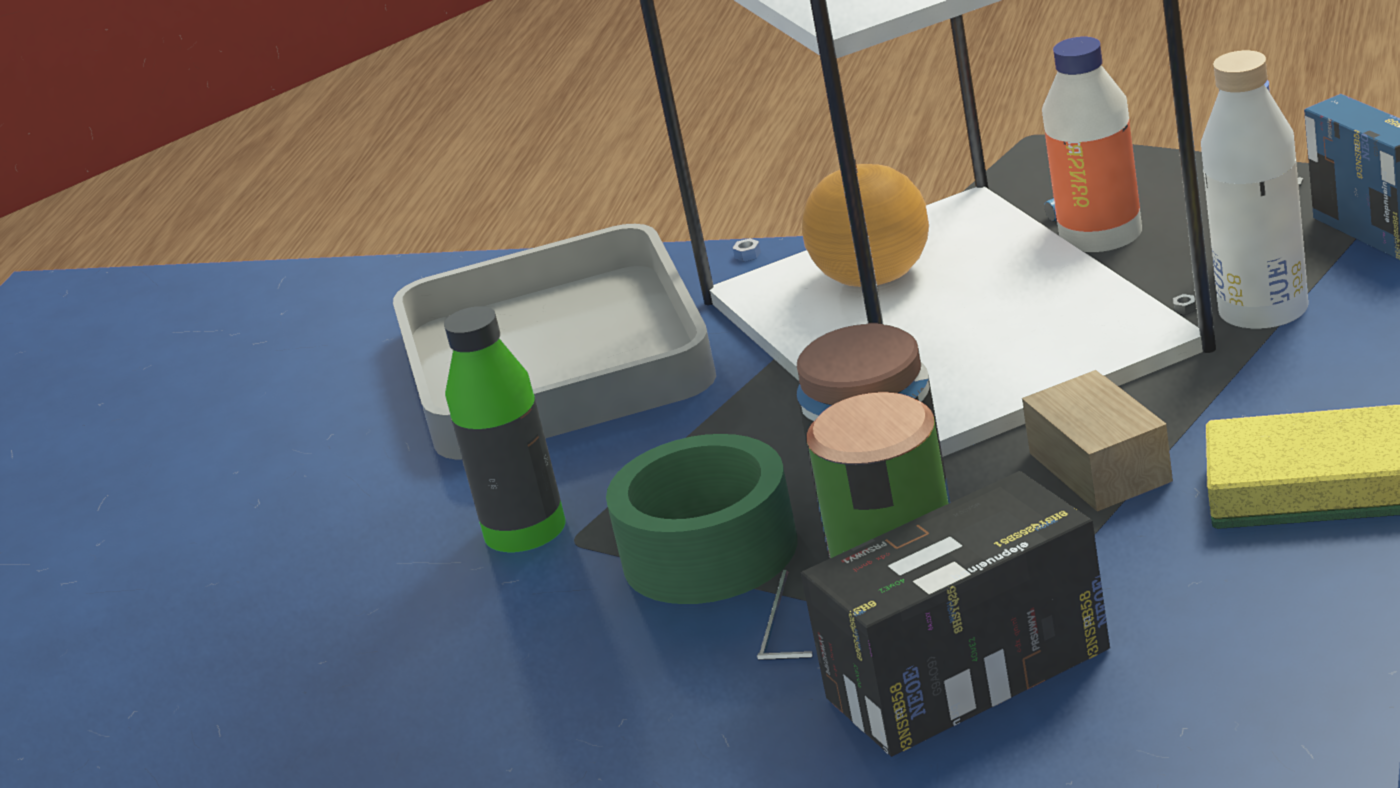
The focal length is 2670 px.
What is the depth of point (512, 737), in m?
1.397
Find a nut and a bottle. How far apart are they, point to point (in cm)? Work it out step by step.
Nut: pixel (1184, 304), depth ≈ 164.5 cm
Bottle: pixel (1253, 199), depth ≈ 157.3 cm
Offset in the image plane ≈ 6.6 cm
Depth offset = 164.5 - 157.3 = 7.2 cm
Distance = sqrt(offset in the image plane^2 + depth offset^2) = sqrt(6.6^2 + 7.2^2) = 9.8 cm
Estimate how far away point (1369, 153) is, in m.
1.641
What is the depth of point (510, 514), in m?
1.543
